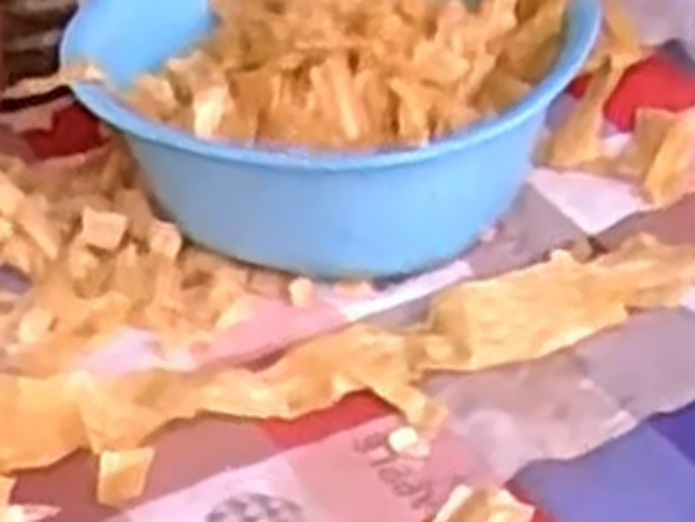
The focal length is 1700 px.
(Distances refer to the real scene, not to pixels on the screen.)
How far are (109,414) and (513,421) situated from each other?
0.183 meters

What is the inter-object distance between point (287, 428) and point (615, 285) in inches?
7.38

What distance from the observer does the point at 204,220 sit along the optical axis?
2.814 feet

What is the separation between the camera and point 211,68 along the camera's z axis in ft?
2.954

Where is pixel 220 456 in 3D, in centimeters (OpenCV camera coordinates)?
(-5.7, 8.9, 78.1)

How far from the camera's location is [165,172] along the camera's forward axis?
855mm

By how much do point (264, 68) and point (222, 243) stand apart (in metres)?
0.097

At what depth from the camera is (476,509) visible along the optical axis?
73.6 cm

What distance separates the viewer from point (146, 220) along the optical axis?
0.909 meters

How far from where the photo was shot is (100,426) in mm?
777

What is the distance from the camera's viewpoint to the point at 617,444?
0.770m

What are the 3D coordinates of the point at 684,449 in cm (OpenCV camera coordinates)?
(15.3, 8.5, 76.1)

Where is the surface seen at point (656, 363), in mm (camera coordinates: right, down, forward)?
(149, 49, 812)

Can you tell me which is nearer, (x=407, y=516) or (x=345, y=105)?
(x=407, y=516)

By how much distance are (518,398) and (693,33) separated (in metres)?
0.312

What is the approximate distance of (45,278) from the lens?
34.50 inches

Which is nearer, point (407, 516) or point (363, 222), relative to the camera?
point (407, 516)

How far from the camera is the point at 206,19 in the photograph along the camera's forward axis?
966 millimetres

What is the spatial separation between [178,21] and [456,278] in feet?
0.708

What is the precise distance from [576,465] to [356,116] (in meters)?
0.217

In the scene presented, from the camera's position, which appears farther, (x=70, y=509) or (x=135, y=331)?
(x=135, y=331)
